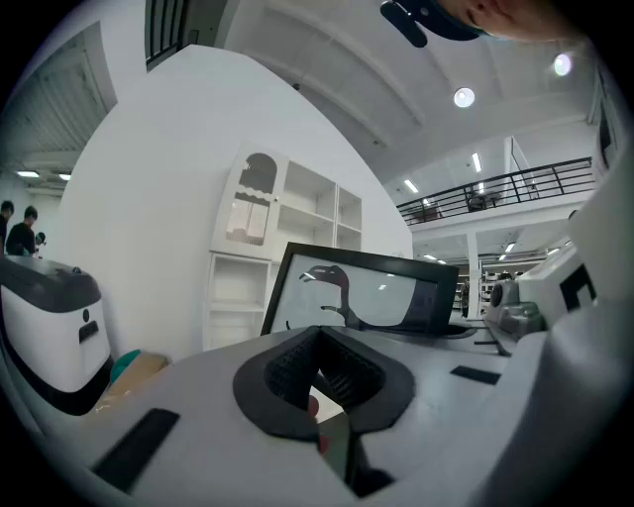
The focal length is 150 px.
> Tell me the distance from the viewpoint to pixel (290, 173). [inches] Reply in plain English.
Looking through the camera, pixel (290, 173) is about 38.1 inches away.
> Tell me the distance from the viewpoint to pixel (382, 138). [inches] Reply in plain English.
Looking through the camera, pixel (382, 138) is about 159.8 inches away.
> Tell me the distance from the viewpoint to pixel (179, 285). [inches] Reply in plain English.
Looking through the camera, pixel (179, 285) is about 25.5 inches away.
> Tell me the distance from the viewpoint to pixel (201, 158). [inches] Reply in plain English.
Looking through the camera, pixel (201, 158) is about 30.0 inches away.
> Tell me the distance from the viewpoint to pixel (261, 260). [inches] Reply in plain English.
Looking through the camera, pixel (261, 260) is about 28.0 inches away.
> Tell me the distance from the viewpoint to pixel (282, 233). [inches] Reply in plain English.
Looking through the camera, pixel (282, 233) is about 41.6 inches away.
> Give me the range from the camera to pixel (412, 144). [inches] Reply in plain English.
The z-distance from the camera to pixel (412, 144) is 150.0 inches.
